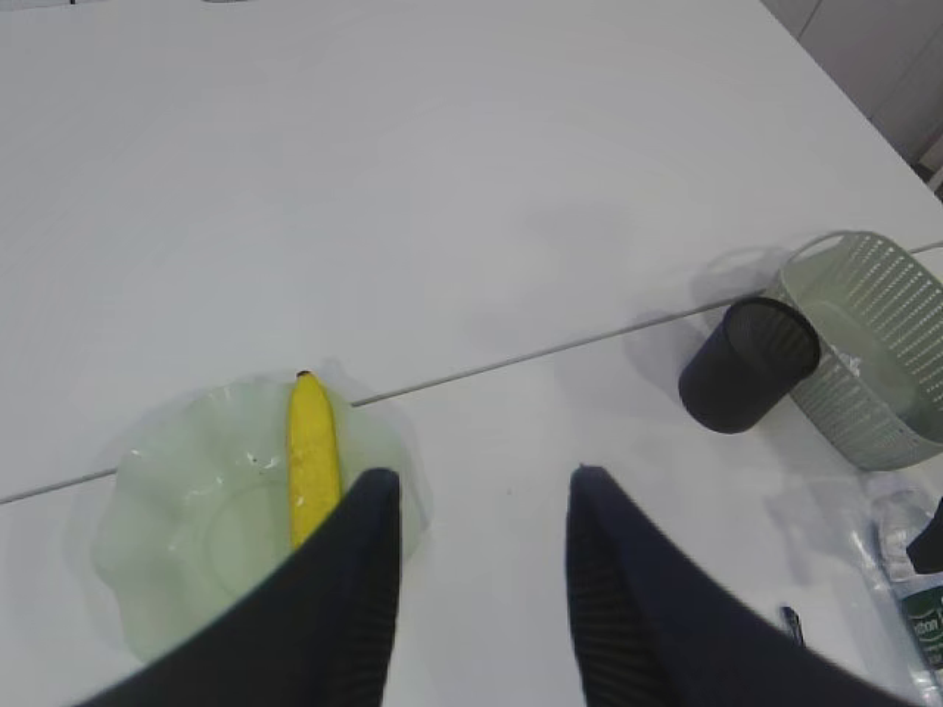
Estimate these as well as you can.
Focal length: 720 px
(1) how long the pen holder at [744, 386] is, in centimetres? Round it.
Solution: 13 centimetres
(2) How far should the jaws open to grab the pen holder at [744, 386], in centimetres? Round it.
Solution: 8 centimetres
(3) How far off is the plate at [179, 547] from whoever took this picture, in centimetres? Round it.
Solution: 53 centimetres
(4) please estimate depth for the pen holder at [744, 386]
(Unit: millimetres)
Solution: 602 millimetres
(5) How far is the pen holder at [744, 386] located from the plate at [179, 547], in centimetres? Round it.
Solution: 46 centimetres
